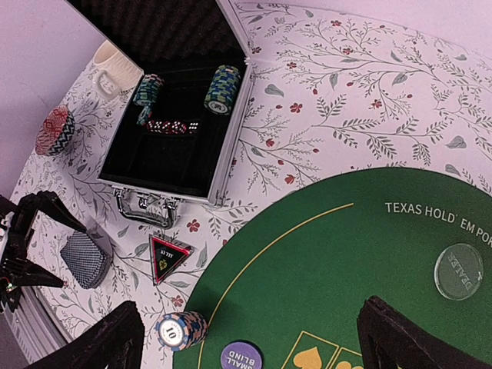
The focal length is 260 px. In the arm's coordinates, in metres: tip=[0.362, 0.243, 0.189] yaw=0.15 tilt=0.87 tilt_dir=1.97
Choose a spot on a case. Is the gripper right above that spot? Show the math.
Case: at (178, 40)
Spot straight below the gripper: (299, 295)
Gap right in the image ≈ -0.124 m
Gap up in the image ≈ 0.334 m
Image right, in the arm's axes = (cos(yaw), sin(yaw)) = (cos(0.15), sin(0.15)) = (0.989, 0.149)
Image up, in the arm's axes = (-sin(yaw), cos(yaw)) = (-0.149, 0.989)
Move = gap right * image right + gap up * image up = -0.124 * (0.989, 0.149) + 0.334 * (-0.149, 0.989) = (-0.172, 0.312) m
Goal = tip + move = (0.362, 0.243) + (-0.172, 0.312) = (0.190, 0.555) m
Length of the move = sqrt((-0.172)^2 + 0.312^2) = 0.356 m
Lined up (within 0.02 m)? 0.356 >= 0.02, so no
